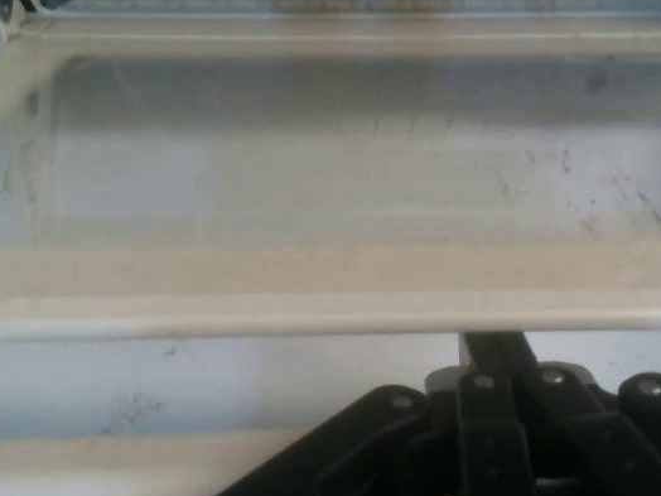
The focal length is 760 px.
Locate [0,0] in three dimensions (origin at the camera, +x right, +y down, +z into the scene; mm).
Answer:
(-148, -111, 348)

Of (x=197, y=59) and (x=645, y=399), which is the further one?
(x=197, y=59)

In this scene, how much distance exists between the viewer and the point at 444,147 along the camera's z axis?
37.8 cm

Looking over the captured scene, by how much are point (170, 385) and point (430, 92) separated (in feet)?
0.622

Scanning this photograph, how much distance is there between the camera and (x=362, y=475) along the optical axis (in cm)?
12.0

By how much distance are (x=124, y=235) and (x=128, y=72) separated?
0.082 meters

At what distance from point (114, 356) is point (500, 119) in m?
0.216

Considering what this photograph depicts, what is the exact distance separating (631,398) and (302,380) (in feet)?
0.756

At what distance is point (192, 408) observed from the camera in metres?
0.342

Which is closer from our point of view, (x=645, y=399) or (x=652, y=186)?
(x=645, y=399)

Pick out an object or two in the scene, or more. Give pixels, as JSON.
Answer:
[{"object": "handle", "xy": [76, 471]}, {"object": "glass pane", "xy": [328, 154]}]

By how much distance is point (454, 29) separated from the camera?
388mm

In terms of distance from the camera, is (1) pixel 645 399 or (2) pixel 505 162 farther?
(2) pixel 505 162

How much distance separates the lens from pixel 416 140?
37.9cm

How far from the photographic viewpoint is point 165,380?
34.2cm

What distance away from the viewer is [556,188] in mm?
370

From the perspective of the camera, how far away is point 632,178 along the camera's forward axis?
1.214 ft

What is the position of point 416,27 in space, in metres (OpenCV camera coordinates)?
(0.044, -0.113, 0.386)
